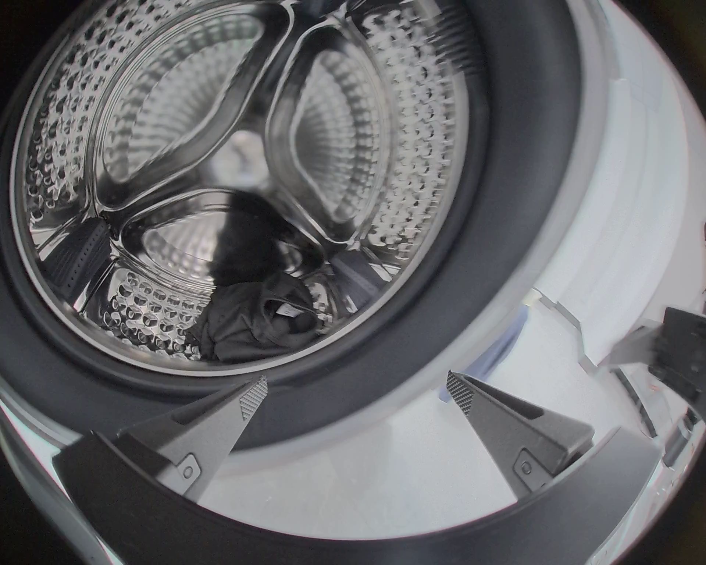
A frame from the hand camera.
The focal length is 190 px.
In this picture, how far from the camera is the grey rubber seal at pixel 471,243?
11.0 cm.
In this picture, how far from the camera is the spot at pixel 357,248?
37.5 cm.
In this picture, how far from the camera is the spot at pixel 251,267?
33.3 cm.
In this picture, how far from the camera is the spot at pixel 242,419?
7.1 cm.
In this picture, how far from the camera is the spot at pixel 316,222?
32.7 cm.
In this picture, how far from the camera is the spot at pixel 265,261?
34.1 cm.
